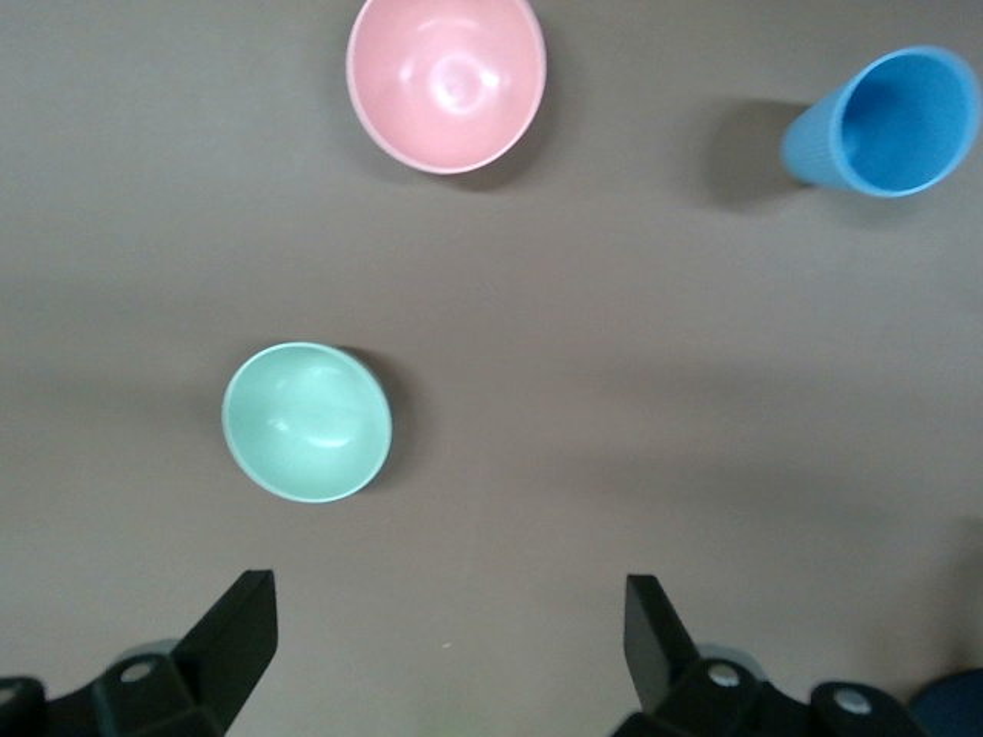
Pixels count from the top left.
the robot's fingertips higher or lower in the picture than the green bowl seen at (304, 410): Lower
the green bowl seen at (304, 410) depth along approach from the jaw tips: 36.0 centimeters
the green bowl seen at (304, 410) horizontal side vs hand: Left
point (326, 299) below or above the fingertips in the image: Above
